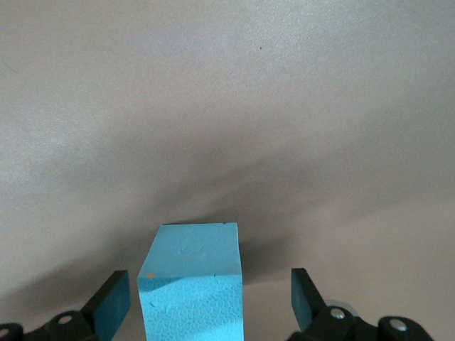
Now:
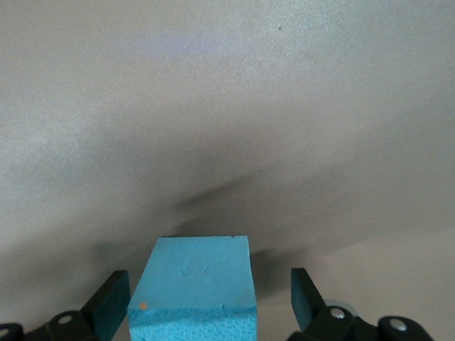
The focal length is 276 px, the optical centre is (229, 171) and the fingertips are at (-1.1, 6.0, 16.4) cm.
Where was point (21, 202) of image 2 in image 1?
[42, 196]
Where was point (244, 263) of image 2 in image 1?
[233, 243]
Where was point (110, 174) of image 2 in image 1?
[119, 170]
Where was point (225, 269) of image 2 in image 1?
[217, 248]
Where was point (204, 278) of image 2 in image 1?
[199, 255]
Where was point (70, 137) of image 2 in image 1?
[85, 139]
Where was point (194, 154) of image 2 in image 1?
[190, 153]
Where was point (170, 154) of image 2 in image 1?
[170, 153]
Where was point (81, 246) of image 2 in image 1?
[94, 232]
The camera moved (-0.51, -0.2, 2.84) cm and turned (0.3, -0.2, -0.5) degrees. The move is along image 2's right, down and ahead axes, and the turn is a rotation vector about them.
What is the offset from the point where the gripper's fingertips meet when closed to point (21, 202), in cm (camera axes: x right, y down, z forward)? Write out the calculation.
In image 1: (42, 196)
Lens distortion: small
With the camera's turn undone = (42, 196) rotated by (-0.3, 0.2, 0.5) degrees = (43, 196)
Disparity in x = 43 - 21 = 22 px
Pixels from centre = 43 - 229 = -186 px
Depth = (focal length * move right - pixels from centre * move ahead) / disparity = (276 * (-0.51) - (-186) * 2.84) / 22 = (-140.76 - (-528.24)) / 22 = 387.48 / 22 = 17.6 cm
Right of the camera = (x - centre x) * depth / focal length = (21 - 229) * 17.6 / 276 = -13.3 cm
Down from the camera = (y - centre y) * depth / focal length = (202 - 171) * 17.6 / 276 = 2.0 cm
Offset = (right, down, depth) - fingertips = (-13.3, 2.0, 17.6) - (-1.1, 6.0, 16.4) = (-12.2, -4.0, 1.2) cm
Would the fingertips close on that exact spot? no
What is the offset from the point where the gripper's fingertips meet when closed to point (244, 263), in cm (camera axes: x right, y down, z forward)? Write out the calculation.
In image 1: (233, 243)
Lens distortion: small
With the camera's turn undone = (233, 243) rotated by (-0.3, 0.2, 0.5) degrees = (233, 245)
Disparity in y = 245 - 263 = -18 px
Pixels from centre = 245 - 171 = 74 px
Depth = (focal length * move down - pixels from centre * move ahead) / disparity = (276 * (-0.2) - 74 * 2.84) / (-18) = (-55.2 - 210.16) / (-18) = -265.36 / (-18) = 14.7 cm
Right of the camera = (x - centre x) * depth / focal length = (244 - 229) * 14.7 / 276 = 0.8 cm
Down from the camera = (y - centre y) * depth / focal length = (263 - 171) * 14.7 / 276 = 4.9 cm
Offset = (right, down, depth) - fingertips = (0.8, 4.9, 14.7) - (-1.1, 6.0, 16.4) = (1.9, -1.1, -1.7) cm
Would the fingertips close on that exact spot? maybe
